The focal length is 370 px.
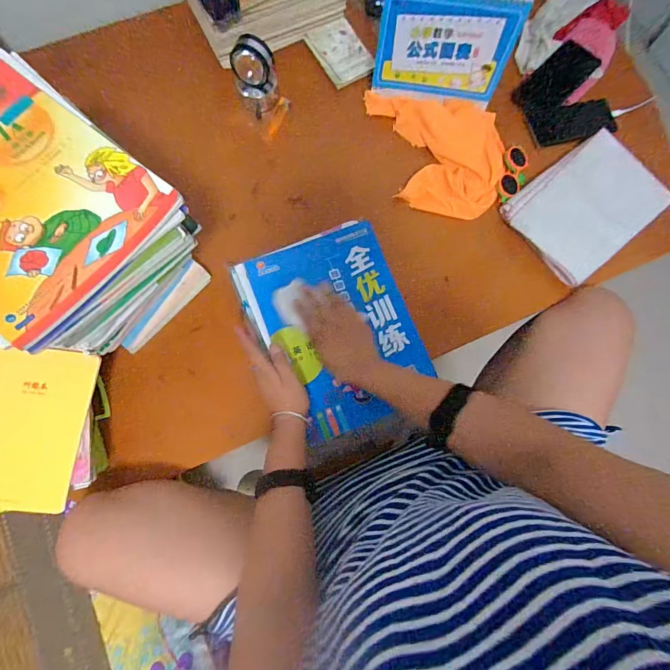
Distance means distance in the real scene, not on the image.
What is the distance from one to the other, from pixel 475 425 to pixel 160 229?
0.398 meters

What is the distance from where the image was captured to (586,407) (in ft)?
1.957

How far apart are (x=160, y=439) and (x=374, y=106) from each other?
2.168 ft

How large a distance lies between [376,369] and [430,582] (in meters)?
0.308

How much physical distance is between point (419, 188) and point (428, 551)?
21.66 inches

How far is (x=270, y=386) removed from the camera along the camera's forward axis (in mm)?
501

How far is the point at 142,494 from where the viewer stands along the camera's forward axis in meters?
0.507

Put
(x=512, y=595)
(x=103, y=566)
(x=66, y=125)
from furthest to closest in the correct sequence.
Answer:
(x=103, y=566) > (x=66, y=125) > (x=512, y=595)

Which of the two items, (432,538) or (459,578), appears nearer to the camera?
(459,578)

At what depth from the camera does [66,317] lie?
349 millimetres

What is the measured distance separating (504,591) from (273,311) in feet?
1.411

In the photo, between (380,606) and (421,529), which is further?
(421,529)

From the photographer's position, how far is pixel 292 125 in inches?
26.69

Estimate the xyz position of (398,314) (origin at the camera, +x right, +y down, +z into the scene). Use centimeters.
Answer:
(9.6, -3.1, 56.4)

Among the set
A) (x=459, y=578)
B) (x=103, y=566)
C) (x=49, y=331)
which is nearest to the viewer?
(x=459, y=578)

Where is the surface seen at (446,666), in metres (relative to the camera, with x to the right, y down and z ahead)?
(0.058, 0.174, 0.193)

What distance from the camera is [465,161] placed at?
0.632 meters

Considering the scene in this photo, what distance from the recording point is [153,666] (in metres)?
0.709

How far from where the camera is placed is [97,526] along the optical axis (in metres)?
0.464

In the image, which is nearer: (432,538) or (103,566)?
(432,538)

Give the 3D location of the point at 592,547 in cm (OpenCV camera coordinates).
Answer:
(14.6, 12.1, 21.2)

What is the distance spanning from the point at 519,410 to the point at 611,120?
0.588 metres

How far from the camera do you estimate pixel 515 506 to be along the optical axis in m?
0.262
